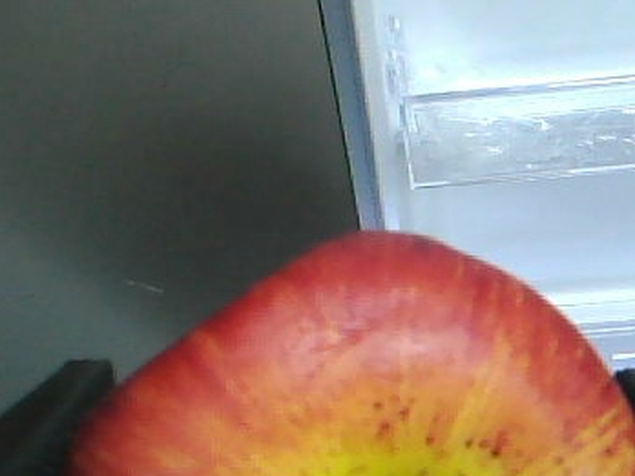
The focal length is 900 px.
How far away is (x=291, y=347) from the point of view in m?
0.098

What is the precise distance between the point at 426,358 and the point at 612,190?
64.0 centimetres

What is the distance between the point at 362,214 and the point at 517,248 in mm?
201

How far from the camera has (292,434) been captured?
0.308 ft

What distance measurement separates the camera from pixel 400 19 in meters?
0.550

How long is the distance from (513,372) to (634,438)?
16mm

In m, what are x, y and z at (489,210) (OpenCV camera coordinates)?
(0.138, -0.022, 0.714)

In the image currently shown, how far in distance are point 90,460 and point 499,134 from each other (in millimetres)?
482

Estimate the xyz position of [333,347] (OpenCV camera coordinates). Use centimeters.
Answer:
(0.2, 1.2, 9.7)

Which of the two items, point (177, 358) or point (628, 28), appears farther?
point (628, 28)

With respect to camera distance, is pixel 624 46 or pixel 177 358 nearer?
pixel 177 358

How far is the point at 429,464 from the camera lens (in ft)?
0.308

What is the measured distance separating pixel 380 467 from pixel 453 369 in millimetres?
13

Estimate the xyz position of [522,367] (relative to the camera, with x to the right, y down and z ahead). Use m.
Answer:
(0.022, 0.014, 0.097)

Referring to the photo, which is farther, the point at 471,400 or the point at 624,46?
the point at 624,46

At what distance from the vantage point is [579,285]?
79.7cm

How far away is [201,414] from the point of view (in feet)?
0.313

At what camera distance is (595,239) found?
0.746 metres

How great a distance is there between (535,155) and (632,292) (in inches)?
11.75

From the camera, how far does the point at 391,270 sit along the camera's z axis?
103 mm

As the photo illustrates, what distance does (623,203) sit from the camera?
0.708m
